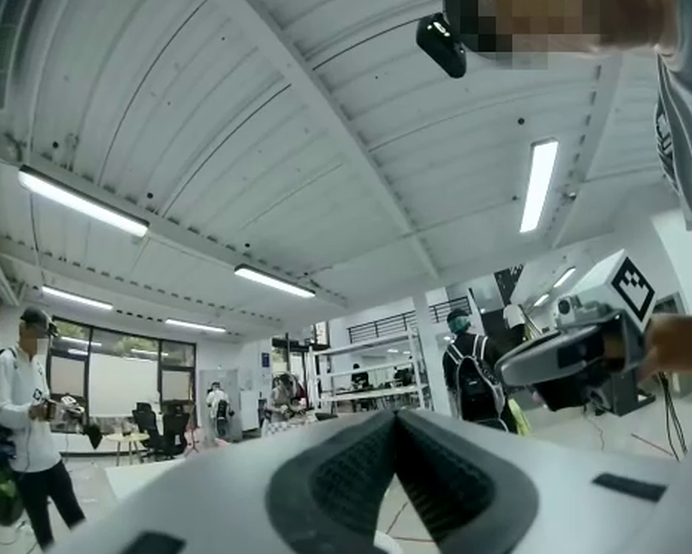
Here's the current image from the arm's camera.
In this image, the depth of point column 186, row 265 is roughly 247 centimeters.
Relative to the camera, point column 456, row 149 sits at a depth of 144 centimeters.
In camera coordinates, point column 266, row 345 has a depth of 521 centimeters.
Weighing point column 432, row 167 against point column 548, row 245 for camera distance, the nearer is point column 432, row 167.
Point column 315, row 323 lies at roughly 421 centimeters from the camera.
